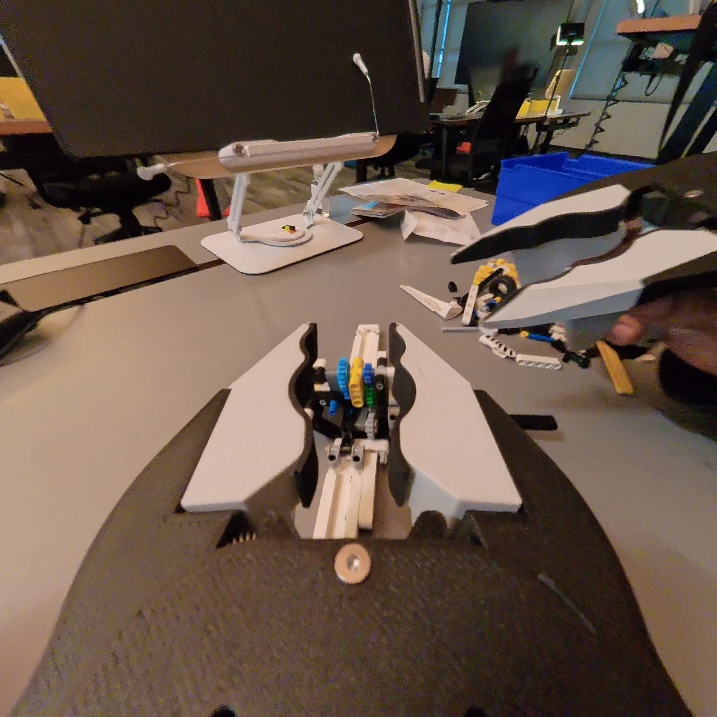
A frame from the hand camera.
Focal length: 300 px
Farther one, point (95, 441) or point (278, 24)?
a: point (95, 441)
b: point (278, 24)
b
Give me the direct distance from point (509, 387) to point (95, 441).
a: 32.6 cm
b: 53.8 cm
a
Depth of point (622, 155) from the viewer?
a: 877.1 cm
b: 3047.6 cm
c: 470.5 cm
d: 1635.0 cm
c
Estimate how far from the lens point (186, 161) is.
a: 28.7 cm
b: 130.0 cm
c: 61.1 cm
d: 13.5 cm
a
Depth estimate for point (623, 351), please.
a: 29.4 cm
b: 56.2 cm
a
